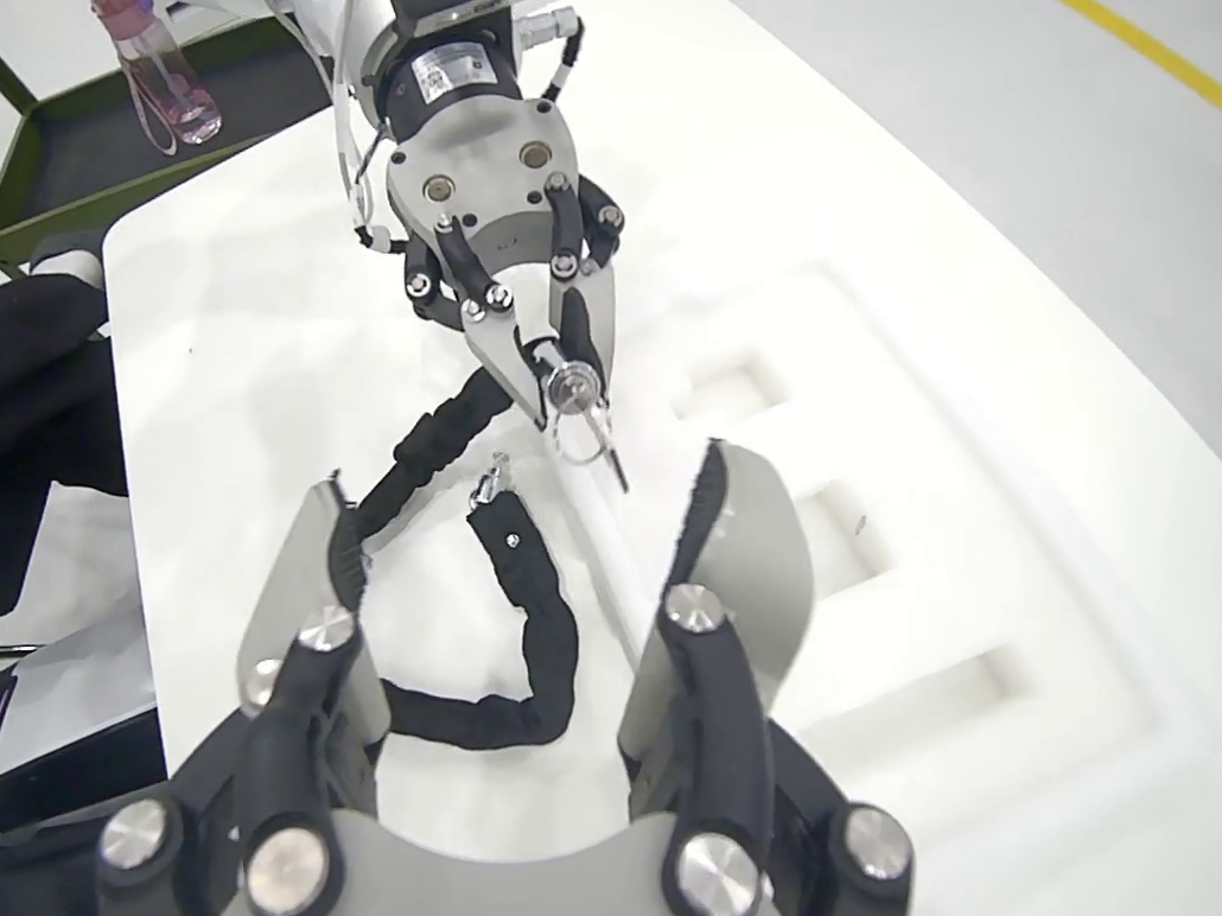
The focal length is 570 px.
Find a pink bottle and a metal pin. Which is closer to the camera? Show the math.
Pink bottle: at (153, 69), depth ≈ 76.2 cm
Metal pin: at (498, 476), depth ≈ 34.3 cm
Depths: 34.3 < 76.2
Answer: metal pin
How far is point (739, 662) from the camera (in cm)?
7.8
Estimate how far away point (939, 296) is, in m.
0.328
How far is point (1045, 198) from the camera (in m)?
1.022
